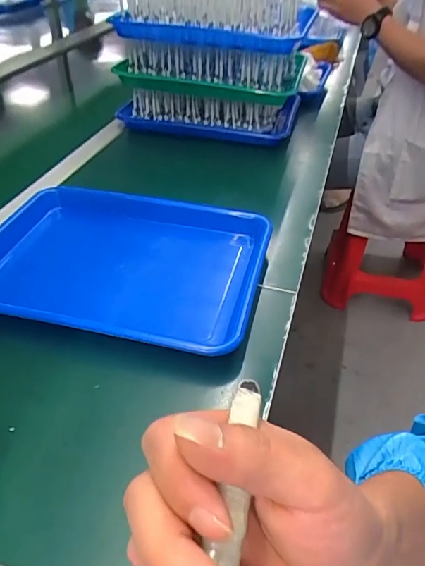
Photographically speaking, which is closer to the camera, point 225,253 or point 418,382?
point 225,253

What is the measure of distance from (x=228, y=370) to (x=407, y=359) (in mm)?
1196

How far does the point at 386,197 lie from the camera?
50.44 inches

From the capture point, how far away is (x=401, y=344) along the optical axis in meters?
1.468

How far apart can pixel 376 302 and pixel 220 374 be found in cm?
126.5

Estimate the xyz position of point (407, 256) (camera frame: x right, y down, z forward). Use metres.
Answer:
(0.823, -0.107, 1.843)

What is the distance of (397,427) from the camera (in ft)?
4.069

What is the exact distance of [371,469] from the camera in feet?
0.997

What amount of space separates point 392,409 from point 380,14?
1052 mm

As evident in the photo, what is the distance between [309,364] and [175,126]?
0.802 metres

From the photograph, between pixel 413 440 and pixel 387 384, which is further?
pixel 387 384

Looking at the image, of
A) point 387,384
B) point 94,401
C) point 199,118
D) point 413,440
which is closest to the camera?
point 413,440

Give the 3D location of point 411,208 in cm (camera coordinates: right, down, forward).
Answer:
(57.9, -21.4, 127.5)

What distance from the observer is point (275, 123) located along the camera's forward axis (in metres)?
0.895

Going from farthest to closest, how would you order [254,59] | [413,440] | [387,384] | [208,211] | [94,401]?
1. [387,384]
2. [254,59]
3. [208,211]
4. [94,401]
5. [413,440]

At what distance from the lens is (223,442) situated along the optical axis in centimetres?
15.2

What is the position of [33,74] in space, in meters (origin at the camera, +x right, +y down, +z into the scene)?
(-0.993, -1.151, 2.519)

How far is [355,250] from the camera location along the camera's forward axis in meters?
1.432

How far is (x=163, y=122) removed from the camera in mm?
834

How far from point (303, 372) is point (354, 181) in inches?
22.94

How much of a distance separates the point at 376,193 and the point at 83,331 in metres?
1.078

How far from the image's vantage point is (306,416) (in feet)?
3.849

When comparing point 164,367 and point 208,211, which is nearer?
point 164,367
